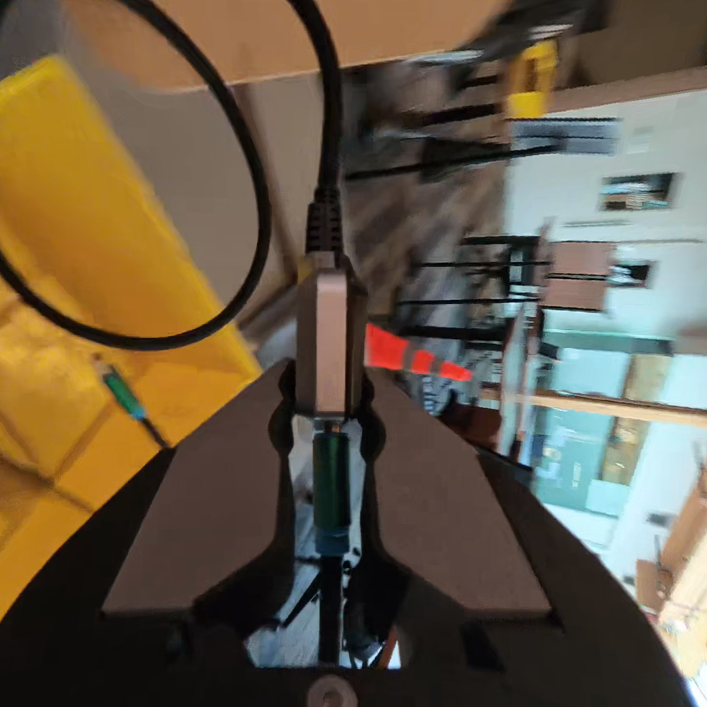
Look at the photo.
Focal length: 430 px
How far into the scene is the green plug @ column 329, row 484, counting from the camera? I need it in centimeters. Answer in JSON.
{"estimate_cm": 10.8}
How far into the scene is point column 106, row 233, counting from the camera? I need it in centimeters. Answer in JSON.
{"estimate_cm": 26.5}
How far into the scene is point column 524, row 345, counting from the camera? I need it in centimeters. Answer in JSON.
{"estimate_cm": 337.4}
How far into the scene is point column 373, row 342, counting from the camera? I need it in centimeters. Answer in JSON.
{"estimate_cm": 194.3}
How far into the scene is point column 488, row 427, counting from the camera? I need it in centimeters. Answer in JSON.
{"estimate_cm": 263.4}
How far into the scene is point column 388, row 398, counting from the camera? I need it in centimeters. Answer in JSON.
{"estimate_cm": 11.4}
